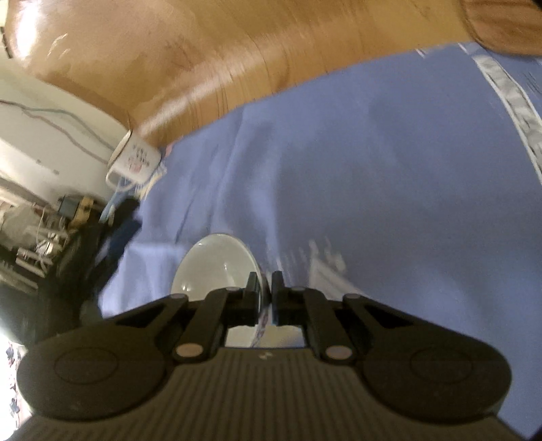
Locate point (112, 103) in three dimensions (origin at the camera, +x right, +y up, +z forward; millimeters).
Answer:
(-355, 264, 470)

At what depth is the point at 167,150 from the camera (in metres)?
0.47

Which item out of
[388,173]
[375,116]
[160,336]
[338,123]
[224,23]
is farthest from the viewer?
[224,23]

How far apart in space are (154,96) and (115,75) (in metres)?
0.10

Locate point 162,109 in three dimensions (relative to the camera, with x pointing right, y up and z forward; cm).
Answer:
(-21.6, 22.8, 47.2)

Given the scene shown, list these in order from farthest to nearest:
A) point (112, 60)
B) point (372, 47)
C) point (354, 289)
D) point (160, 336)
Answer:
point (112, 60) > point (372, 47) > point (354, 289) > point (160, 336)

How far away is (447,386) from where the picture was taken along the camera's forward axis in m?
0.04

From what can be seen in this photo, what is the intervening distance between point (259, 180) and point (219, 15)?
266 millimetres

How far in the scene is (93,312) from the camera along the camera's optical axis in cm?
18.3

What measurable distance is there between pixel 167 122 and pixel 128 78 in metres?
0.13

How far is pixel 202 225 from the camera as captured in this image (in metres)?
0.29

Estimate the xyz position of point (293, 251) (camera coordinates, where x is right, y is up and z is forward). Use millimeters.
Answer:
(24, -27, 198)

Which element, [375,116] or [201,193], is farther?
[201,193]

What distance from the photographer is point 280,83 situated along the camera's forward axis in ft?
1.10

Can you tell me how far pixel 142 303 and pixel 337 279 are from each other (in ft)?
0.85

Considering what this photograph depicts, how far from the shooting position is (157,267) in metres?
0.31

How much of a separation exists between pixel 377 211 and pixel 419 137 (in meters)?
0.08

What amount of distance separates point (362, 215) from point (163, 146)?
0.46 meters

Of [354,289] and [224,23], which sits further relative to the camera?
[224,23]

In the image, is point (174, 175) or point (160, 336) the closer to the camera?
point (160, 336)

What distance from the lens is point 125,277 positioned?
1.128 ft

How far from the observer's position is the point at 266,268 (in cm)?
21.0

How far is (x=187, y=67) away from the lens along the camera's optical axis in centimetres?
37.8
